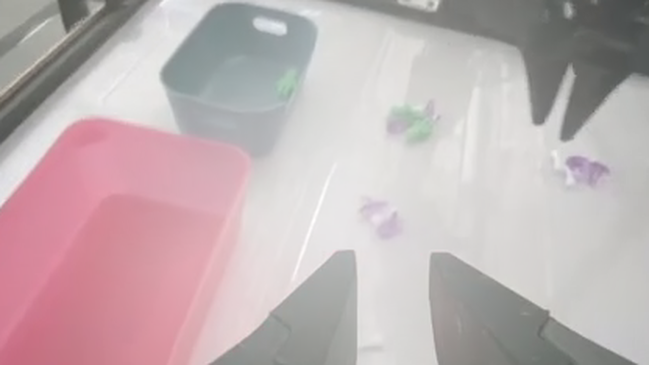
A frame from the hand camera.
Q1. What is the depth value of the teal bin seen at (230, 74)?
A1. About 50.2 centimetres

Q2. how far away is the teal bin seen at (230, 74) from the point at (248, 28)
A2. About 4.8 centimetres

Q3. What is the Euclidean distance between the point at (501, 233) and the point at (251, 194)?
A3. About 20.4 centimetres

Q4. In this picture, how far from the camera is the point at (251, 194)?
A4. About 40.8 centimetres

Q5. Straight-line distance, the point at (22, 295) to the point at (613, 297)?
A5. About 41.1 centimetres

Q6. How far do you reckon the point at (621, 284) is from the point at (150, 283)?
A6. About 35.1 centimetres

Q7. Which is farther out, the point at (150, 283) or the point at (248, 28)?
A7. The point at (248, 28)

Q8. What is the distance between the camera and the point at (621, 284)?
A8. About 38.2 centimetres

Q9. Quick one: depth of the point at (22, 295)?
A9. About 31.9 centimetres

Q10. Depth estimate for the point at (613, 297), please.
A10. About 37.3 centimetres

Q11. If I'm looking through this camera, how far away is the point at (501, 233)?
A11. About 40.5 centimetres

